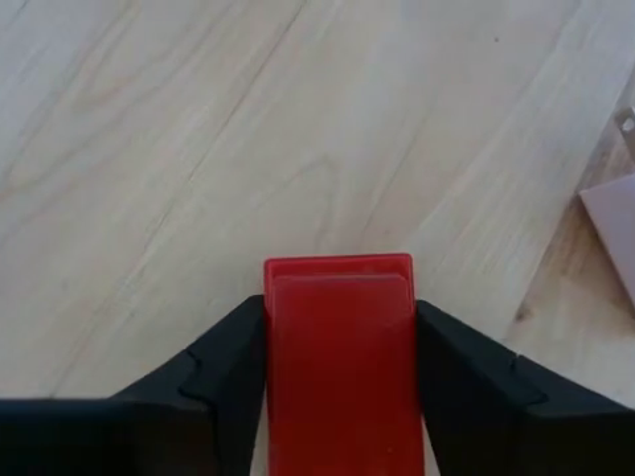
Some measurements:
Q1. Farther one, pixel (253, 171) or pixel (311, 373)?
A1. pixel (253, 171)

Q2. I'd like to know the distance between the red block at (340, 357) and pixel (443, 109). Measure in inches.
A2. 3.1 inches

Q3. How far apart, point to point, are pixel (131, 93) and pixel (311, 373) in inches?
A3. 3.5 inches

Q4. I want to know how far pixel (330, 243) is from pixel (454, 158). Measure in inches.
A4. 1.7 inches

